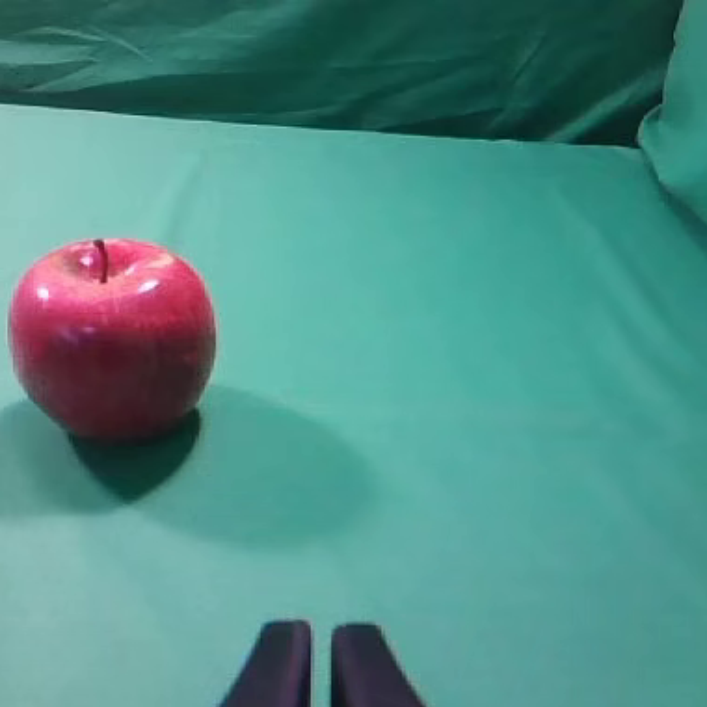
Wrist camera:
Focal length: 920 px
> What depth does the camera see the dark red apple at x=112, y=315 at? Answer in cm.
32.8 centimetres
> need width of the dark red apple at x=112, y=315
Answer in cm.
7.6 centimetres
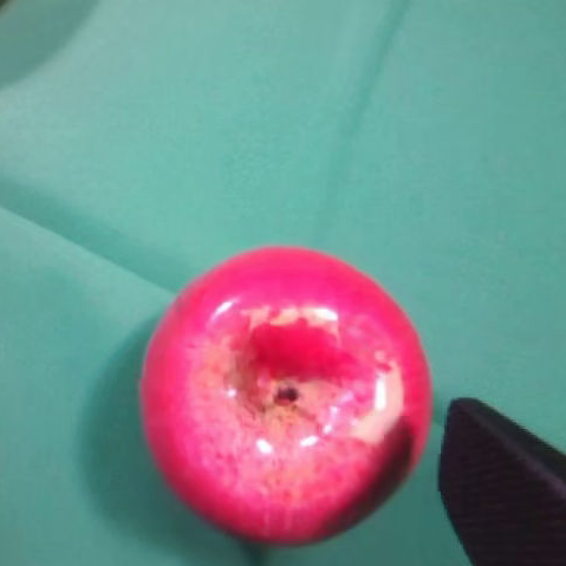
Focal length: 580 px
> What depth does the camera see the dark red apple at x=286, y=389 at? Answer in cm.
14.1 centimetres
